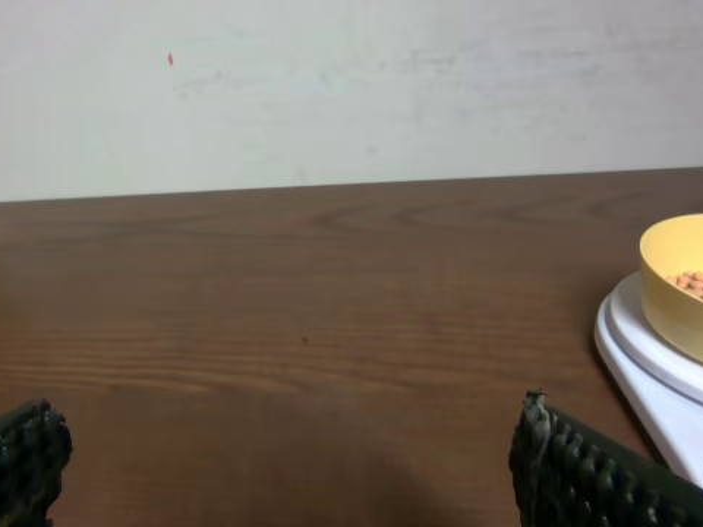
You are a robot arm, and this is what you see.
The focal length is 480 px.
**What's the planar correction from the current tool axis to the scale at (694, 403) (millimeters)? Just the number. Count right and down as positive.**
+222, +110

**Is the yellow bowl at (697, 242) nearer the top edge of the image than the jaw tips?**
yes

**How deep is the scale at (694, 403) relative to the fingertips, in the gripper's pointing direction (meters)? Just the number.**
0.128

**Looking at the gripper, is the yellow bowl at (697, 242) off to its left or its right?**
right

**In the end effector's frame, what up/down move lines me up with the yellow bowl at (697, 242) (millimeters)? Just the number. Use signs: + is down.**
+50

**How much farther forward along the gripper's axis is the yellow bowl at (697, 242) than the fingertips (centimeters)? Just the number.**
21.3

